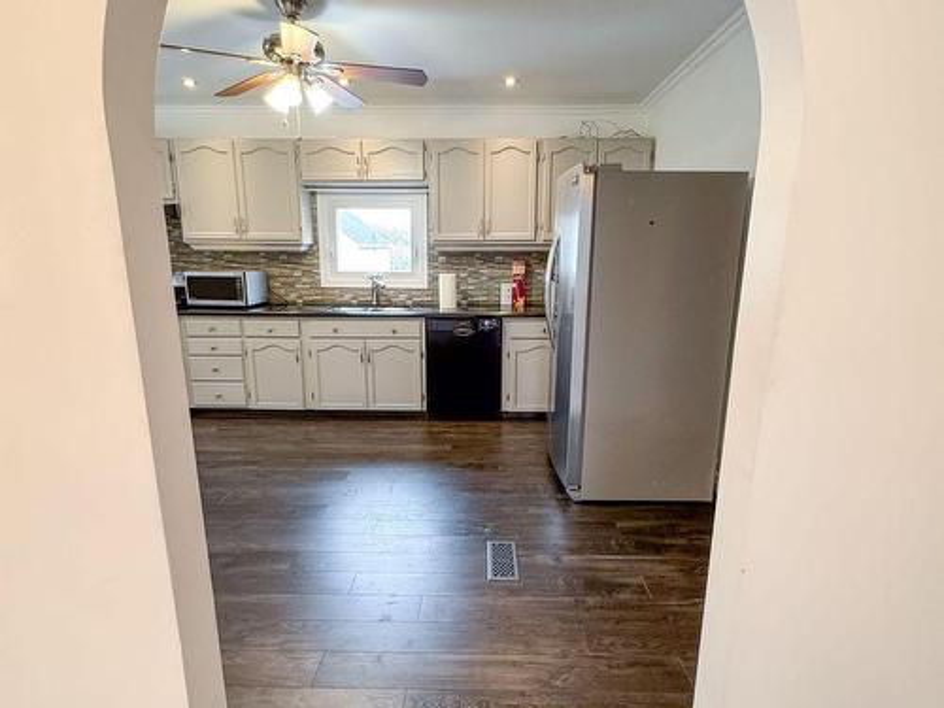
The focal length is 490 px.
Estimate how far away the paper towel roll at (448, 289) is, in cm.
406.2
